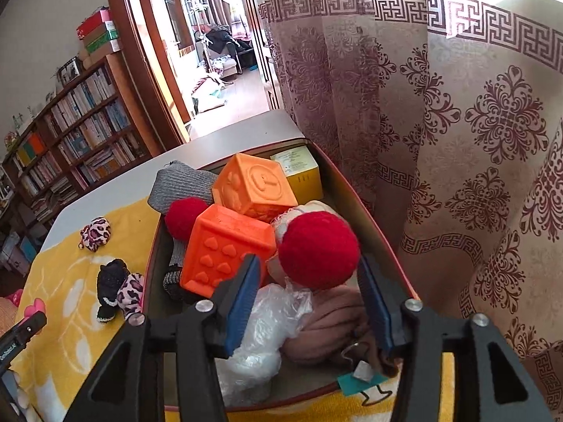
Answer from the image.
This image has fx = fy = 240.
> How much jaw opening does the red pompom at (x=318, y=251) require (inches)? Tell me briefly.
Somewhere near 1.5 inches.
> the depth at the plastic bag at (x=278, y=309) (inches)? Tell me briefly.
About 4.2 inches.
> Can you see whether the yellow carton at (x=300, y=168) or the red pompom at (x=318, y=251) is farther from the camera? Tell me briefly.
The yellow carton, I'd say.
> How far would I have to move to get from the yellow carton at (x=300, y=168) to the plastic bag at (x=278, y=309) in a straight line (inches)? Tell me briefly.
approx 6.3 inches
